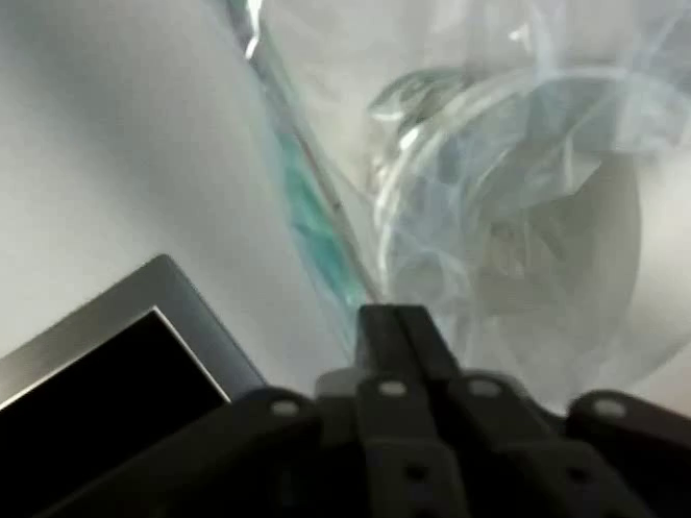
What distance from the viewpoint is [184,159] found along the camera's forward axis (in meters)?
0.29

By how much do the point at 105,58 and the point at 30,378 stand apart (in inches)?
5.31

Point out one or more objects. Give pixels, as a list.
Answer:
- clear plastic zip bag (354, 16)

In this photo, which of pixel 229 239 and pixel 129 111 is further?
pixel 229 239

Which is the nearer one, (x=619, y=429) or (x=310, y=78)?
(x=619, y=429)

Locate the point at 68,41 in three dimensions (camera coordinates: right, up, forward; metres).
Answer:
(-0.098, 0.078, 0.264)

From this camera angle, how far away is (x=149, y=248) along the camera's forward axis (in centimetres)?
29.6

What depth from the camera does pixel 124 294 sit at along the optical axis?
298 millimetres

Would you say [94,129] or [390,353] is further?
[94,129]

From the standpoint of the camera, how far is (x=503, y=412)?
12.4 cm

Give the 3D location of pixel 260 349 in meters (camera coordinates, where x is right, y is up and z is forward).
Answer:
(-0.037, -0.039, 0.321)

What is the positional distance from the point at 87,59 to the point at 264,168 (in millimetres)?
76

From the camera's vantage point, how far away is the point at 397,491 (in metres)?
0.10

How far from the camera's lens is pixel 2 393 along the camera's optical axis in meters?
0.30

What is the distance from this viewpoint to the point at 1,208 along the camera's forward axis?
280 millimetres

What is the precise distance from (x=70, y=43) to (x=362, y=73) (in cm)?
10.4

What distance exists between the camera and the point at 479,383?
132 millimetres

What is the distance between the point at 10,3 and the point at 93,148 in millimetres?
57
